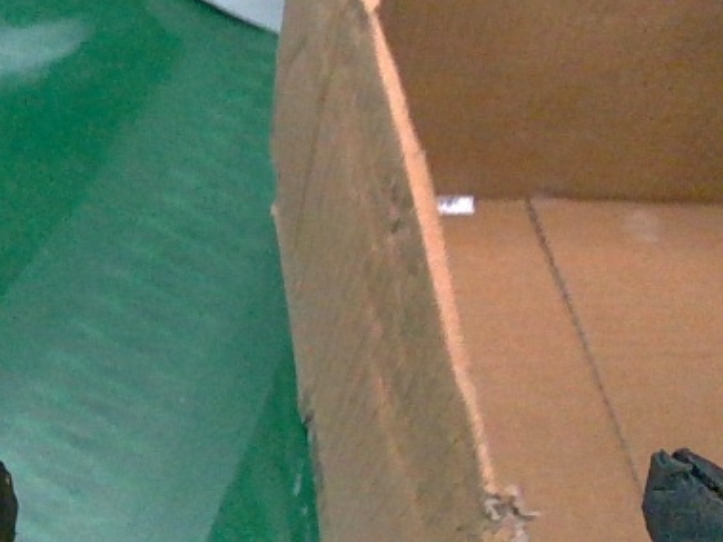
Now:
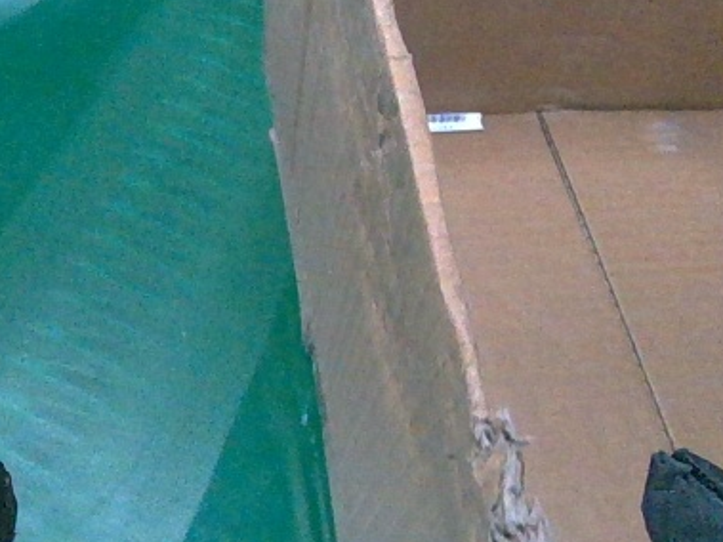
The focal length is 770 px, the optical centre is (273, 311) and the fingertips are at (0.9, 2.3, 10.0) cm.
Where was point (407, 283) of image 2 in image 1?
[417, 362]
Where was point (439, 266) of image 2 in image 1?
[452, 348]
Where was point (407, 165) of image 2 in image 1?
[420, 253]
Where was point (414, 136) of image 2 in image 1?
[428, 227]
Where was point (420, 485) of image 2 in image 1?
out of view
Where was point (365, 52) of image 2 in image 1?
[380, 146]
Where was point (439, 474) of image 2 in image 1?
out of view
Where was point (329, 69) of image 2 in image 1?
[341, 158]
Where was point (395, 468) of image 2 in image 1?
[399, 539]
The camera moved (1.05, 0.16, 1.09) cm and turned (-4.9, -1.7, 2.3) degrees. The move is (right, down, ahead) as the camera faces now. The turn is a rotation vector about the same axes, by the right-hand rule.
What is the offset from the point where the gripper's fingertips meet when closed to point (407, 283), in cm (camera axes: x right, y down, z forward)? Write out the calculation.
In image 1: (417, 362)
Lens distortion: small
With the camera's turn undone = (417, 362) rotated by (4.9, 1.7, -2.3) degrees = (441, 290)
Shift in x = 441 − 407 = 34 px
Pixels from centre = 441 − 273 = 168 px
Depth = (focal length × move right − pixels from centre × move ahead) / shift = (770 × 1.05 − 168 × 1.09) / 34 = (808.5 − 183.12) / 34 = 625.38 / 34 = 18.4 cm
Right of the camera = (x − centre x) × depth / focal length = (407 − 273) × 18.4 / 770 = 3.2 cm
Down from the camera = (y − centre y) × depth / focal length = (283 − 311) × 18.4 / 770 = -0.7 cm
Offset = (right, down, depth) − fingertips = (3.2, -0.7, 18.4) − (0.9, 2.3, 10.0) = (2.3, -3.0, 8.4) cm
Between the fingers? no
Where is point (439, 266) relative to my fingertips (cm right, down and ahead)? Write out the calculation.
In image 1: (452, 348)
Lens distortion: small
With the camera's turn undone = (452, 348) rotated by (4.9, 1.7, -2.3) degrees = (476, 274)
Shift in x = 476 − 439 = 37 px
Pixels from centre = 476 − 273 = 203 px
Depth = (focal length × move right − pixels from centre × move ahead) / shift = (770 × 1.05 − 203 × 1.09) / 37 = (808.5 − 221.27) / 37 = 587.23 / 37 = 15.9 cm
Right of the camera = (x − centre x) × depth / focal length = (439 − 273) × 15.9 / 770 = 3.4 cm
Down from the camera = (y − centre y) × depth / focal length = (266 − 311) × 15.9 / 770 = -0.9 cm
Offset = (right, down, depth) − fingertips = (3.4, -0.9, 15.9) − (0.9, 2.3, 10.0) = (2.5, -3.2, 5.9) cm
Between the fingers? no
